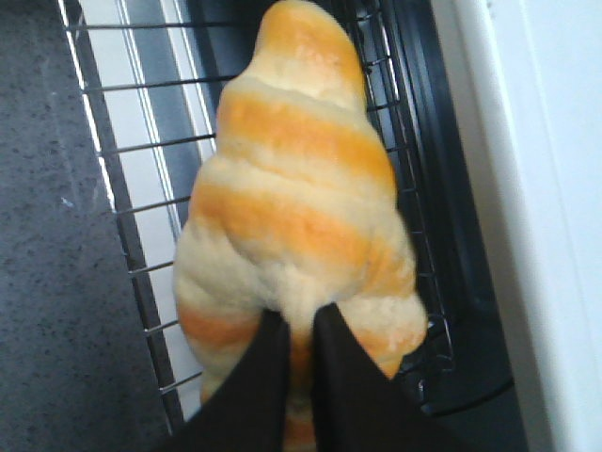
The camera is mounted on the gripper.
the surface at column 555, row 188 depth (from camera): 11.4 centimeters.
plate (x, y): No plate visible.
the bread at column 296, row 198 distance to camera: 11.3 centimeters.
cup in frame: No.
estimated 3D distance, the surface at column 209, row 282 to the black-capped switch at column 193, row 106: Not found.
distance from the surface at column 261, row 91 to the surface at column 363, row 255: 5.3 centimeters.
